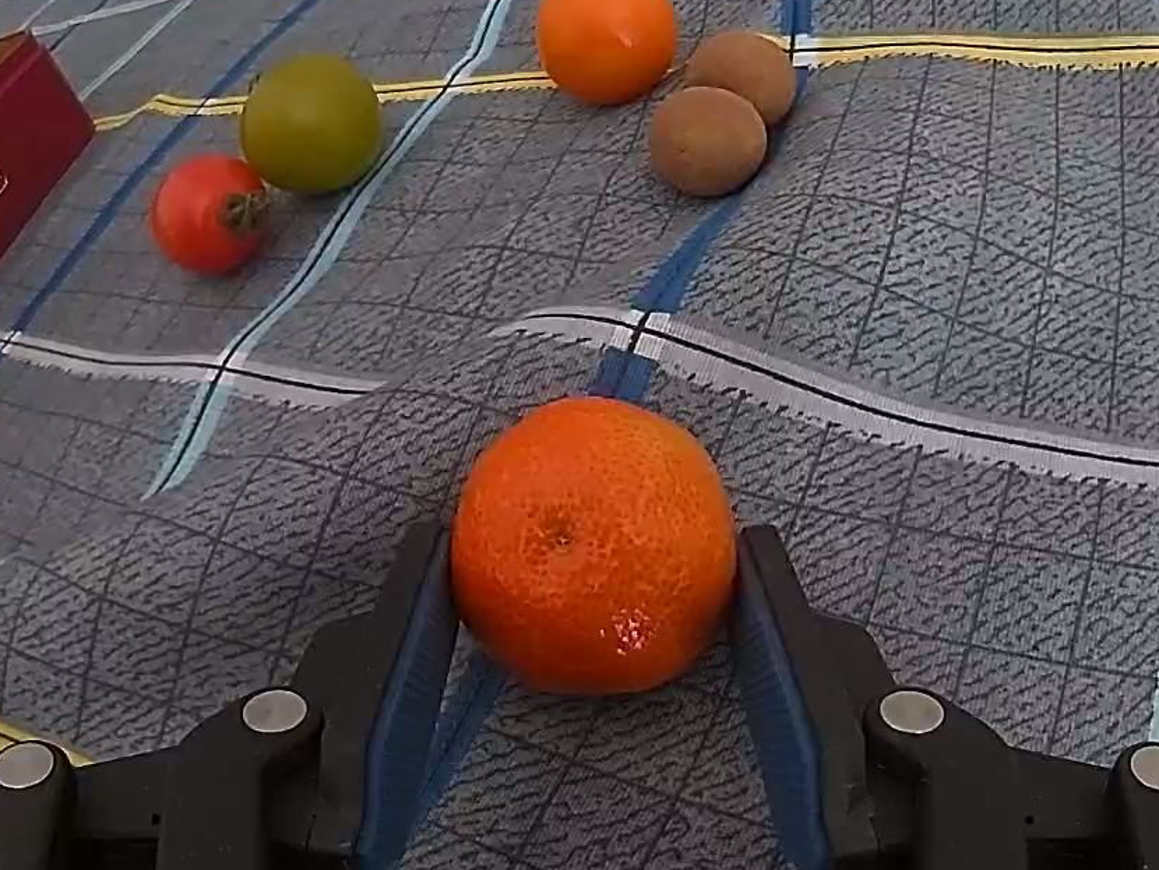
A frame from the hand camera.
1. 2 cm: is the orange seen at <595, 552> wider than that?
yes
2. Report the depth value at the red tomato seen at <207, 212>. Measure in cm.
About 19.4 cm.
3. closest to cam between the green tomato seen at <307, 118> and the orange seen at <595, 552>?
the orange
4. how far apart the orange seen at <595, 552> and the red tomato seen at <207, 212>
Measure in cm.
My estimate is 14.3 cm.
